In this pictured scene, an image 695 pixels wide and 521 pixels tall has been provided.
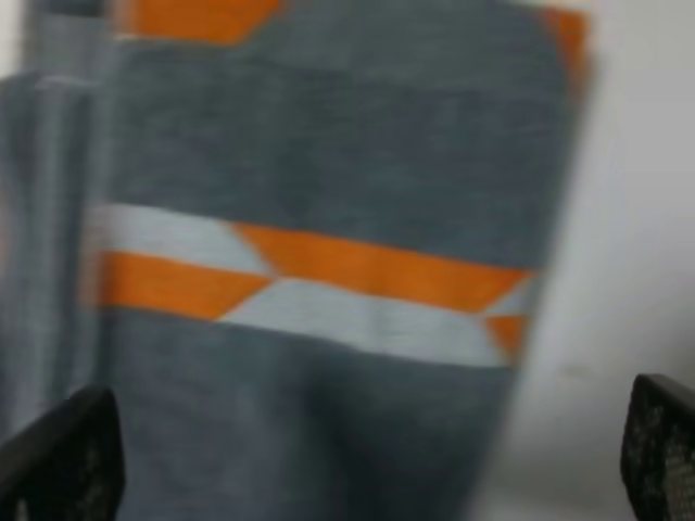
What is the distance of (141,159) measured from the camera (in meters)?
0.195

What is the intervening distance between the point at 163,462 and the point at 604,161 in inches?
6.66

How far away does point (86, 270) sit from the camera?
20.1 centimetres

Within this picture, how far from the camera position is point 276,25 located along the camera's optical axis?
0.189m

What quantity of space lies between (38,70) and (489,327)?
0.153 m

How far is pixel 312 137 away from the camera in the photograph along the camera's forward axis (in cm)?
19.4

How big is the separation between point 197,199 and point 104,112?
1.39 inches

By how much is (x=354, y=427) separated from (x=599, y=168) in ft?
0.370

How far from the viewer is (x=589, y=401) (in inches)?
8.78

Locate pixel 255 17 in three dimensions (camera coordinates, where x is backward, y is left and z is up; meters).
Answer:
(-0.188, 0.027, 0.069)

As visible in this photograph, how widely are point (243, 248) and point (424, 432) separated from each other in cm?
8.2

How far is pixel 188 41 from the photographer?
0.189 metres

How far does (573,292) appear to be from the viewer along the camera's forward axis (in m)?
0.217

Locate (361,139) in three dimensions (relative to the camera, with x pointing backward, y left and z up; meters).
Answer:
(-0.195, -0.003, 0.036)

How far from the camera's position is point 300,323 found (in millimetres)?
205

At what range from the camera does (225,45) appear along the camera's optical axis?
189mm

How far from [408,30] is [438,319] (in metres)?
0.086

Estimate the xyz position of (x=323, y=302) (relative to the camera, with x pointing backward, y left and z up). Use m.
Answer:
(-0.204, 0.008, -0.013)
